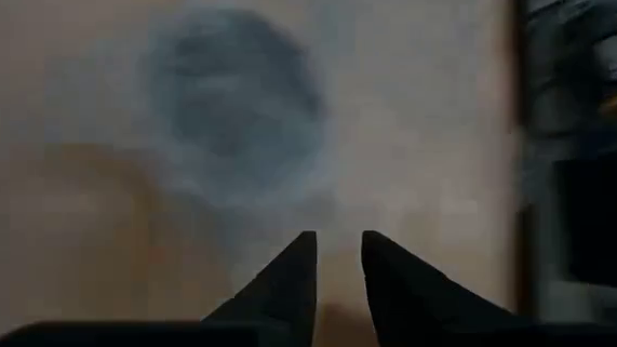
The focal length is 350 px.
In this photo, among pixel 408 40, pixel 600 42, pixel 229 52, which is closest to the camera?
pixel 229 52

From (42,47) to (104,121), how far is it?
53 mm

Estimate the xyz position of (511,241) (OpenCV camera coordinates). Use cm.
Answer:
(22.8, 7.7, 39.3)

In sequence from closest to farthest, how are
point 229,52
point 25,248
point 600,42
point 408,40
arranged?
point 25,248
point 229,52
point 408,40
point 600,42

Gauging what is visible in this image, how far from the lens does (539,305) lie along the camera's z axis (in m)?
0.375

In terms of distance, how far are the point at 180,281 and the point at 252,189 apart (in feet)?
0.255

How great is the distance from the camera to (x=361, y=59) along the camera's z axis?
12.88 inches

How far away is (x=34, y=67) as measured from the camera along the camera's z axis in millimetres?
201

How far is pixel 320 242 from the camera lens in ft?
0.901

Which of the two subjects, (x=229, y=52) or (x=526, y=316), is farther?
(x=526, y=316)

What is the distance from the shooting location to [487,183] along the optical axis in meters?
0.388

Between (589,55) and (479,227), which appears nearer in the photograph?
(479,227)

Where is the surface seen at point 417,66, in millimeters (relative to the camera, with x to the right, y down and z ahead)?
(111, -109, 362)

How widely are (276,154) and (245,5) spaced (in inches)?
4.70

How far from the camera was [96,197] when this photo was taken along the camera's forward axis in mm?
205

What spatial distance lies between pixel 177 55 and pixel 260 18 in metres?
0.077

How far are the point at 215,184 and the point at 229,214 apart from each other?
23mm

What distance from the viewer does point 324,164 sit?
0.289m

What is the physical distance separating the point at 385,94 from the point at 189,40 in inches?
7.05

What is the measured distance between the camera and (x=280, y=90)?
281 millimetres

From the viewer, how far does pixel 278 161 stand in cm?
26.9

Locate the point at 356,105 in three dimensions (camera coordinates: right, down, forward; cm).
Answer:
(4.2, -6.1, 31.6)
